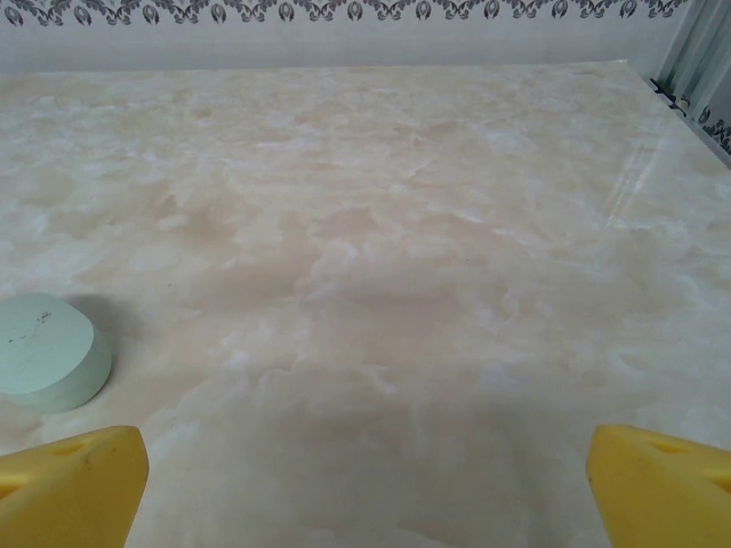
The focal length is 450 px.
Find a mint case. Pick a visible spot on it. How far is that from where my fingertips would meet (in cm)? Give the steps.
Where the fingertips would meet: pixel (368, 448), depth: about 9.3 cm
Mint case: pixel (49, 352), depth: about 17.5 cm
Ahead = object depth - fingertip depth = 17.5 - 9.3 = 8.2 cm
Right of the fingertips: about -12.5 cm
Down from the fingertips: about -0.6 cm
Total distance = sqrt(ahead^2 + right^2 + down^2) = sqrt(8.2^2 + (-12.5)^2 + (-0.6)^2) = 15.0 cm
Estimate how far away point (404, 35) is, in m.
0.405
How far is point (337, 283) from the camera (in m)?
0.231
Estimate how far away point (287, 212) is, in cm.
26.9
